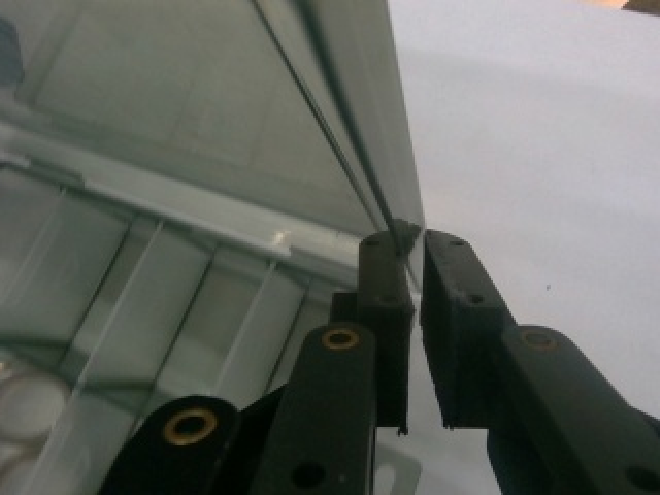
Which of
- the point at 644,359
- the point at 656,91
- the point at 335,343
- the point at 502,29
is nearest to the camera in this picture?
the point at 335,343

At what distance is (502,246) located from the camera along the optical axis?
18.1 cm

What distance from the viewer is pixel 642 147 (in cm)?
17.9

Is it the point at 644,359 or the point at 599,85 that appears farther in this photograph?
the point at 599,85

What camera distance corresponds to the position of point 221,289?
19.6cm

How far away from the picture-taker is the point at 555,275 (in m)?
0.172

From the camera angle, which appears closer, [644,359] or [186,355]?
[644,359]

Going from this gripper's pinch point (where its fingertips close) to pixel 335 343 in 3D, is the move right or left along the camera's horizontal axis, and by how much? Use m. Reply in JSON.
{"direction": "left", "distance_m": 0.018}

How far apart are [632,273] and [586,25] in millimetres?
122

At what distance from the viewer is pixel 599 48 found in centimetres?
19.8

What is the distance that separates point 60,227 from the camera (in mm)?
174

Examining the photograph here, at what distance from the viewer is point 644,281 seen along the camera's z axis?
164mm

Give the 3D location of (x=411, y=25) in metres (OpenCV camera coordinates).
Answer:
(0.042, -0.113, 0.225)

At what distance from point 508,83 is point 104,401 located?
0.216 meters

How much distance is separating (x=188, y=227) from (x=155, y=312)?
0.033 m

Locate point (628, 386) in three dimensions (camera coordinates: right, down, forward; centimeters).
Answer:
(11.0, 5.1, 15.4)

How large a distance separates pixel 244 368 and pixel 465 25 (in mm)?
191

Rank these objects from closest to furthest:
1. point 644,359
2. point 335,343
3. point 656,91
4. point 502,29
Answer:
point 335,343 < point 644,359 < point 656,91 < point 502,29

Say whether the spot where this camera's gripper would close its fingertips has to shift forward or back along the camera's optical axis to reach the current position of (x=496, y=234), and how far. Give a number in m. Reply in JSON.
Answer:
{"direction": "forward", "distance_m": 0.072}

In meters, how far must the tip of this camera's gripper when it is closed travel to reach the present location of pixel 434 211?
0.090

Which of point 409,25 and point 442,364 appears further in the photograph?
point 409,25

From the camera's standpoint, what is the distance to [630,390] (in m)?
0.154

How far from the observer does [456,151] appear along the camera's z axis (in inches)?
7.83

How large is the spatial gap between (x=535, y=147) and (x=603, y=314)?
0.077 metres

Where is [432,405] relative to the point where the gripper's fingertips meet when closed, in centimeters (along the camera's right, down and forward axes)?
(2.0, 5.2, 5.7)

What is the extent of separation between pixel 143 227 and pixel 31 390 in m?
0.072

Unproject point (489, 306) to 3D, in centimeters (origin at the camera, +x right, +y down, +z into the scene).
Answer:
(2.8, 1.0, 7.5)
